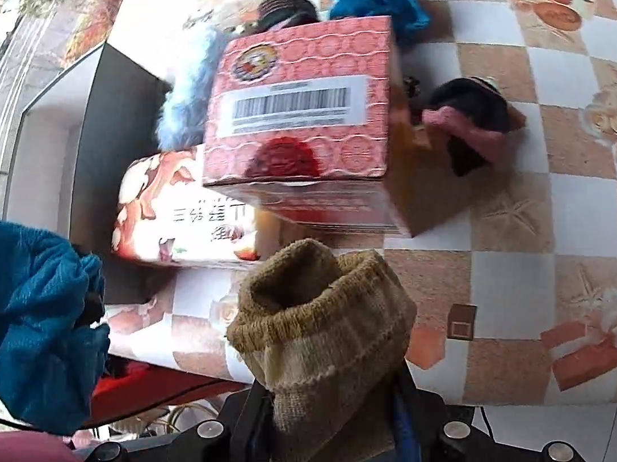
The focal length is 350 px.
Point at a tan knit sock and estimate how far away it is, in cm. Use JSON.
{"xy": [324, 340], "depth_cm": 8.6}
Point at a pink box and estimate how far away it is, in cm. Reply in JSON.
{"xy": [302, 113], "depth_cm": 12.1}
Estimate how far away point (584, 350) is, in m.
0.21
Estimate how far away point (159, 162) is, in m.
0.25
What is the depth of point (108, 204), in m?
0.28
